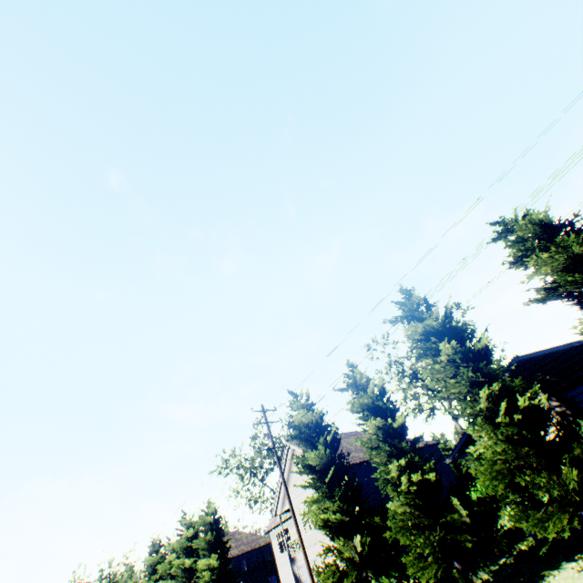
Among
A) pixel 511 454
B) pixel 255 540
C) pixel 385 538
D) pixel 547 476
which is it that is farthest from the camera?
pixel 255 540

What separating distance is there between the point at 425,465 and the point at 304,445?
8.20 m

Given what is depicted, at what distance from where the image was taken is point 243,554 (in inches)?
2130

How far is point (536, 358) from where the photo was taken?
14188 mm

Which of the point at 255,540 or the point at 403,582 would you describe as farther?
the point at 255,540

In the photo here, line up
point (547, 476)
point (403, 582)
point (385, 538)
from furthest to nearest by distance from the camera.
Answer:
point (385, 538) → point (403, 582) → point (547, 476)

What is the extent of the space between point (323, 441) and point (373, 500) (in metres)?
8.11

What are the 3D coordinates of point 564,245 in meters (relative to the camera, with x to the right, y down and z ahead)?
(10.62, -1.79, 11.34)

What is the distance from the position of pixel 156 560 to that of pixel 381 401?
4000 cm

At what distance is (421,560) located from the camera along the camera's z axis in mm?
12578

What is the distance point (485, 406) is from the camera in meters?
11.6

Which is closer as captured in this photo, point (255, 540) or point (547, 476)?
point (547, 476)

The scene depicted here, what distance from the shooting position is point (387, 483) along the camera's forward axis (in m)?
13.7

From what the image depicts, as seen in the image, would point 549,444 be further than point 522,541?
No

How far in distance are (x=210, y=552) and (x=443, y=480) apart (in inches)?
900

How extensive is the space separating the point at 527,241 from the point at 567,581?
11497mm

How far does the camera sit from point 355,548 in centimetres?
1460

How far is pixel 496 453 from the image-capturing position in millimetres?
10617

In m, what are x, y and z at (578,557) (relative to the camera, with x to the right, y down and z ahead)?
(10.36, 9.57, 10.51)

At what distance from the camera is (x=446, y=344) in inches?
509

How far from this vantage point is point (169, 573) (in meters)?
32.0

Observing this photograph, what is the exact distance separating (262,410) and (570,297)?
17724mm

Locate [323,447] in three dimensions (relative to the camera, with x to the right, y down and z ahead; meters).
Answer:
(2.00, 9.66, 18.02)
